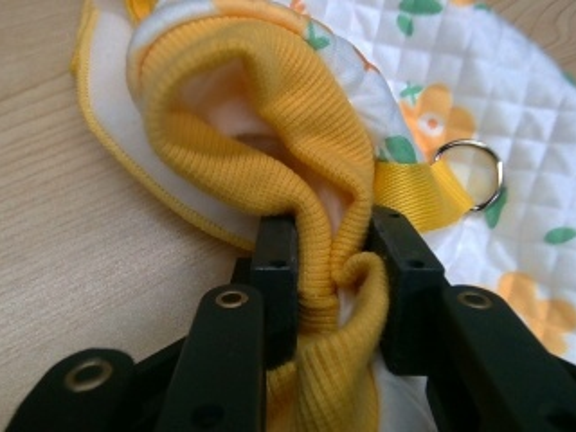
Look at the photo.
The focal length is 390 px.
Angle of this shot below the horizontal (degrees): 64
